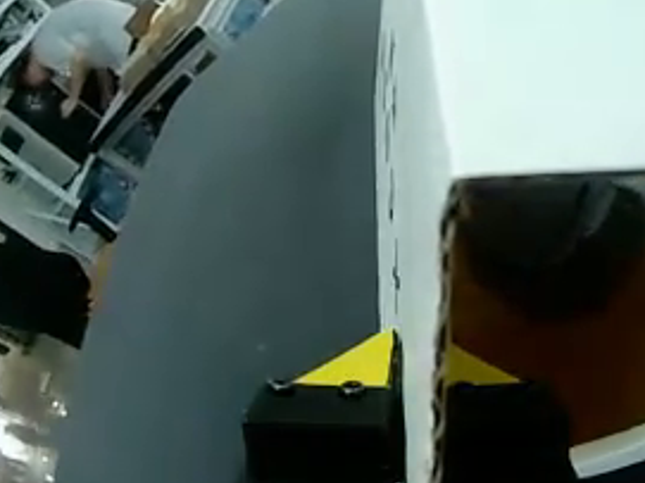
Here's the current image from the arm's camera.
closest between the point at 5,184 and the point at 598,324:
The point at 598,324
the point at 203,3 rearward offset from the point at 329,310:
111.7 cm
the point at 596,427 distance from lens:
14.6 cm
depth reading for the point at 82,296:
179.3 cm
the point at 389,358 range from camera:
10.2 cm
